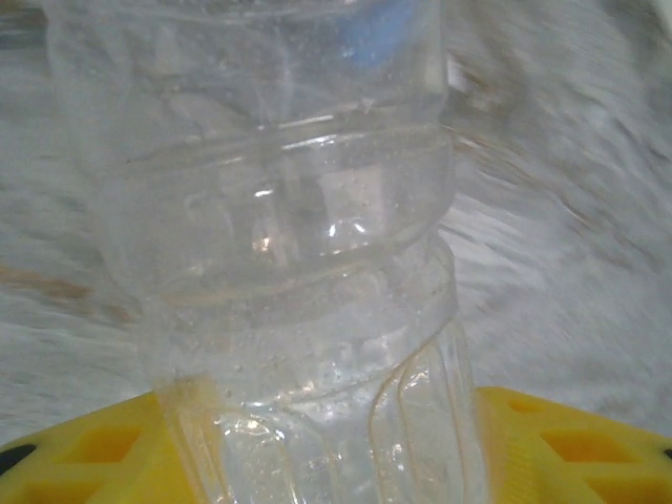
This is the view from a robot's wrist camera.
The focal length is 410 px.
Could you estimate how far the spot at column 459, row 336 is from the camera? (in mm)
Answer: 222
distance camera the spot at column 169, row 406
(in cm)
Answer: 7.7
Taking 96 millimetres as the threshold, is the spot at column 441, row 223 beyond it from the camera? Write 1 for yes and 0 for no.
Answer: 1
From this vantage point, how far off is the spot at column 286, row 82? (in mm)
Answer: 168
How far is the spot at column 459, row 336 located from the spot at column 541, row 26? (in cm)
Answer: 18.2
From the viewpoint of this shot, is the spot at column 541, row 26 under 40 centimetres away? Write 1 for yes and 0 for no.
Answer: 1
